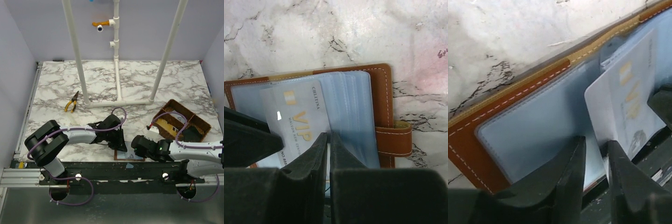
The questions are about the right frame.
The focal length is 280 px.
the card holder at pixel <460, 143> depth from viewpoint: 11 cm
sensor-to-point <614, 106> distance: 14 cm
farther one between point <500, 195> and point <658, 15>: point <658, 15>
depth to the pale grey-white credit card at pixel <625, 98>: 14 cm
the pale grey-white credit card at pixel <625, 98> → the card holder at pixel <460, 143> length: 8 cm
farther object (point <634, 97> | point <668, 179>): point <668, 179>
